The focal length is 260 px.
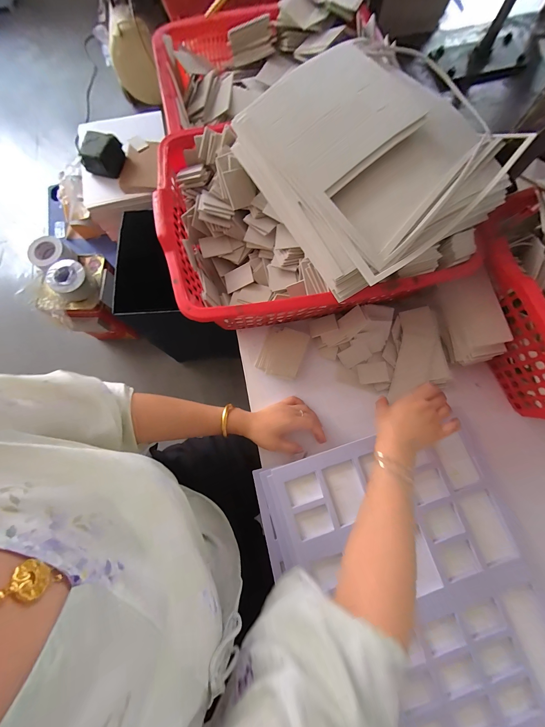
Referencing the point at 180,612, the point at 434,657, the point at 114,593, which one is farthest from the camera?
the point at 434,657

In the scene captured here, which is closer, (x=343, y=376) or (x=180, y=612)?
(x=180, y=612)

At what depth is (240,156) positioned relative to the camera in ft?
1.323

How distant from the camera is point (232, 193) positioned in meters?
0.441

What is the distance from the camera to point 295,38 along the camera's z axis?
0.538 meters

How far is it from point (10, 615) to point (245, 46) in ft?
2.993

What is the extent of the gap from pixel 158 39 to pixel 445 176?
64.8cm

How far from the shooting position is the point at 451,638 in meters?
0.385

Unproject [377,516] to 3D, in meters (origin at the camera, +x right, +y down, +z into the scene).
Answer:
(0.121, 0.176, 0.305)

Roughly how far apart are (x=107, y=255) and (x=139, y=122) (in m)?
0.574

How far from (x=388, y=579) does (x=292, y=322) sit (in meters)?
0.410

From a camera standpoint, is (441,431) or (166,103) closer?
(441,431)

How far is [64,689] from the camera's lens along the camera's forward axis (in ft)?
0.436

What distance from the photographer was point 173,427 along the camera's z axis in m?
0.432

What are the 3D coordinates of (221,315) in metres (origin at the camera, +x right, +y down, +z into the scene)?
(-0.073, -0.067, 0.374)

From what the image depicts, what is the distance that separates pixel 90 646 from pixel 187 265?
42.3 centimetres

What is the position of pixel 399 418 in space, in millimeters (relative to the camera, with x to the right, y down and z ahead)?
(186, 80, 387)

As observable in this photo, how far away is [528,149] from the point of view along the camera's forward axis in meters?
0.330

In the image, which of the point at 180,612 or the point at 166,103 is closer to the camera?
the point at 180,612

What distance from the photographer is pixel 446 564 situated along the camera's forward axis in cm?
40.9

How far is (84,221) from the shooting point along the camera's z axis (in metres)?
1.175

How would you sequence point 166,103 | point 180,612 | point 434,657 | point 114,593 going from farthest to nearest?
point 166,103
point 434,657
point 180,612
point 114,593

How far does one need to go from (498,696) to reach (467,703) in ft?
0.157
